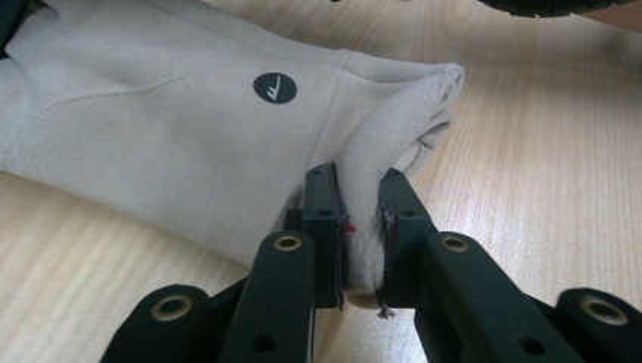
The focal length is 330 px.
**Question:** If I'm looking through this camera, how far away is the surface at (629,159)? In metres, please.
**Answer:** 0.153 metres

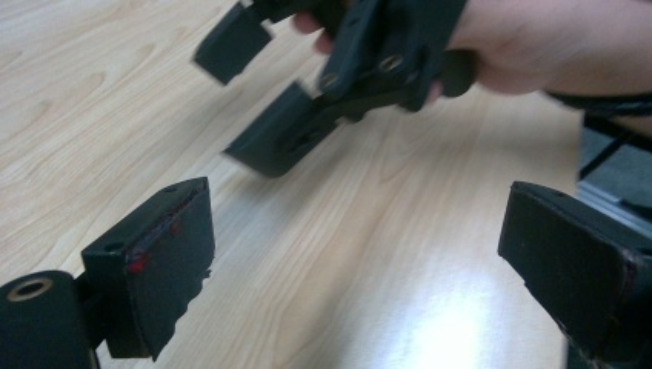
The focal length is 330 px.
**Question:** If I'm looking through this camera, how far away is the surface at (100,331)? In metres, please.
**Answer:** 0.061 metres

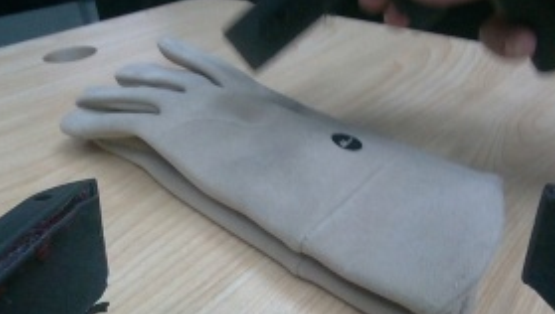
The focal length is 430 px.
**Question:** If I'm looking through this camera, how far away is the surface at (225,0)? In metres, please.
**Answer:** 0.592 metres

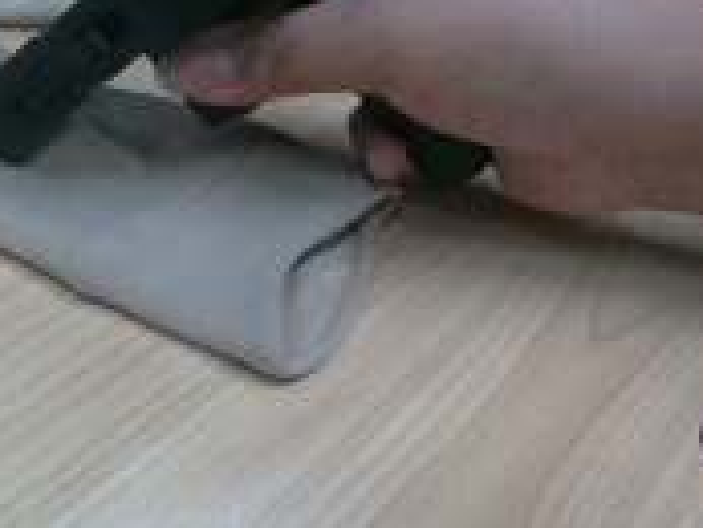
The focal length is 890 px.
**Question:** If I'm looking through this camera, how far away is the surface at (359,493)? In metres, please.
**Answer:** 0.176 metres

